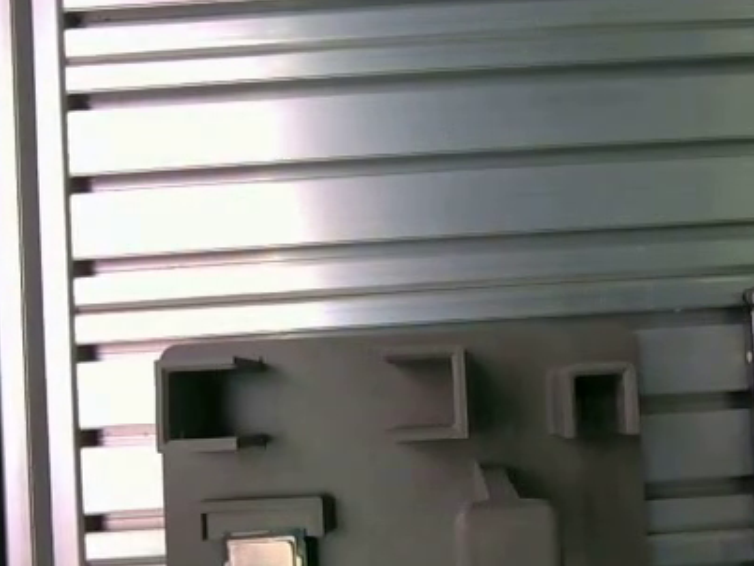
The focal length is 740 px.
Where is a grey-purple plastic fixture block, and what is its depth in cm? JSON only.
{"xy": [505, 533], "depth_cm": 19.8}
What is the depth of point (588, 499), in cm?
33.8
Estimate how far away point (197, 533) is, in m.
0.324
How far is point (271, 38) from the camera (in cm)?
35.0
